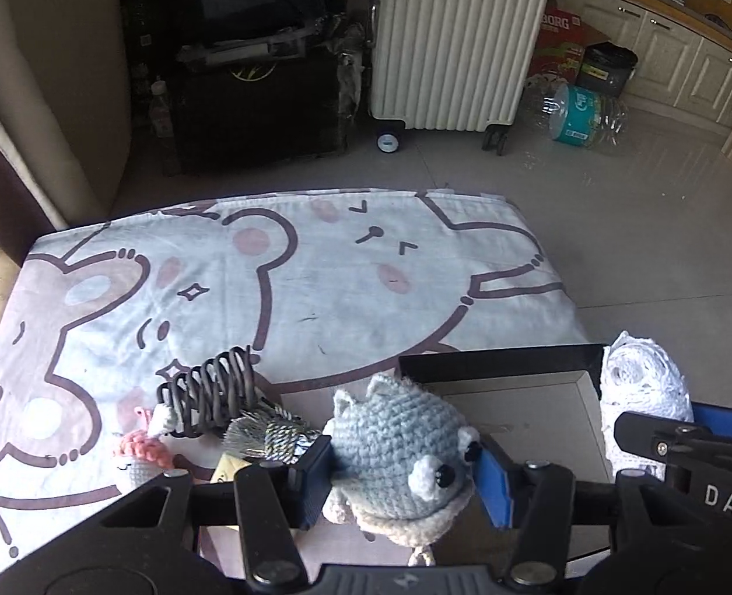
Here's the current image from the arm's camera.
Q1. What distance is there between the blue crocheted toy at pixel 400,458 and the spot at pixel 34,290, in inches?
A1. 22.3 in

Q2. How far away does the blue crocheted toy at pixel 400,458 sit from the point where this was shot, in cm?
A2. 12.1 cm

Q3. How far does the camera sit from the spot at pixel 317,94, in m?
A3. 0.803 m

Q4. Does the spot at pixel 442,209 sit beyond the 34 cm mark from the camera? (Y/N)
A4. Y

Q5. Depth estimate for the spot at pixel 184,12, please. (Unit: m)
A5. 0.720 m

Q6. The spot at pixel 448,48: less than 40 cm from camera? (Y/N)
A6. N

